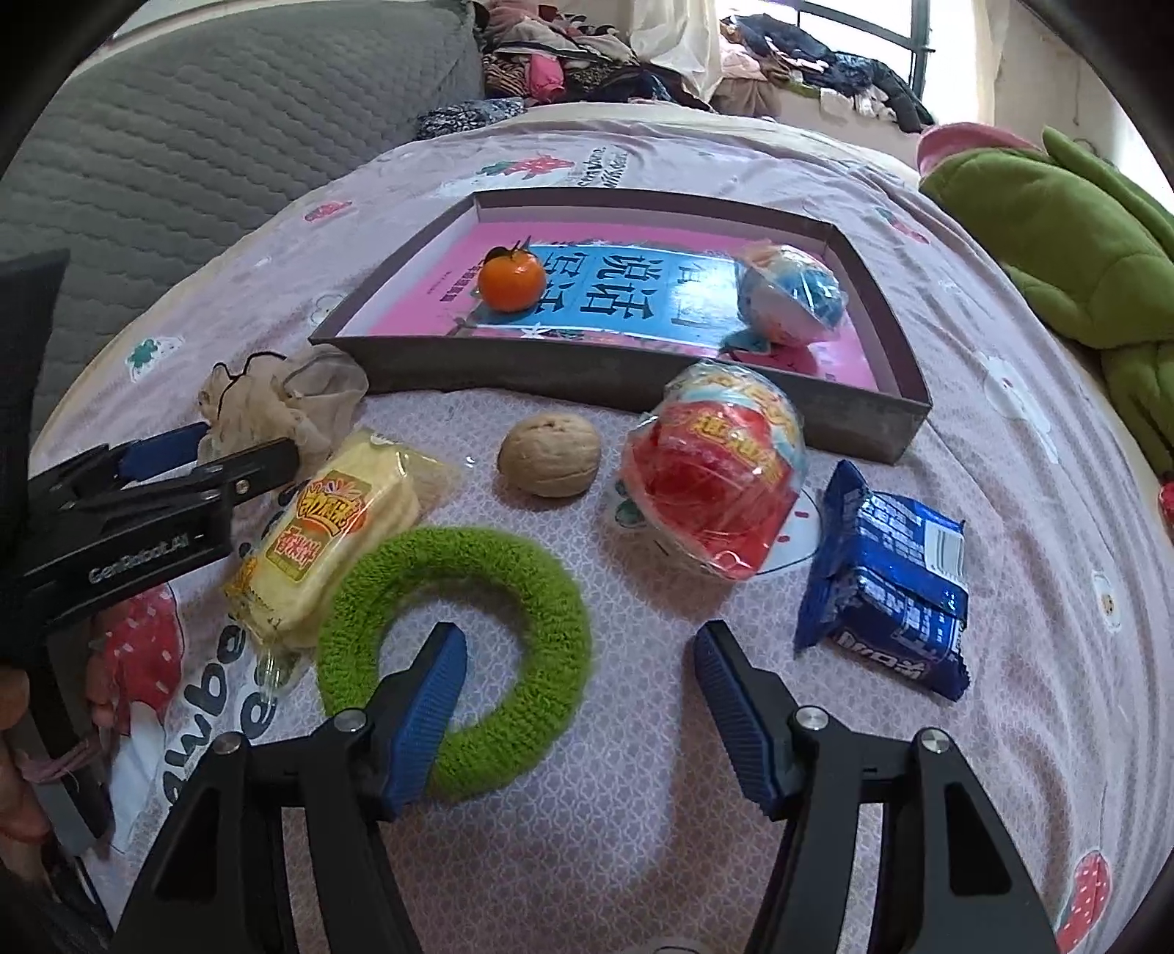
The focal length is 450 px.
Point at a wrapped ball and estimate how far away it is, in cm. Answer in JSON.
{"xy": [793, 294], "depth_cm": 16.6}
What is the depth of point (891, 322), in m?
0.183
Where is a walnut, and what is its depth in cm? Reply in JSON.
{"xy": [551, 456], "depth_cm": 14.0}
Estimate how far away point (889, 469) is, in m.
0.165
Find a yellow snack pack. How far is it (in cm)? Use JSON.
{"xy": [331, 544], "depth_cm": 12.3}
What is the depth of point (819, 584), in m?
0.125
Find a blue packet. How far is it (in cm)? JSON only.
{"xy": [888, 580], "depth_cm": 10.8}
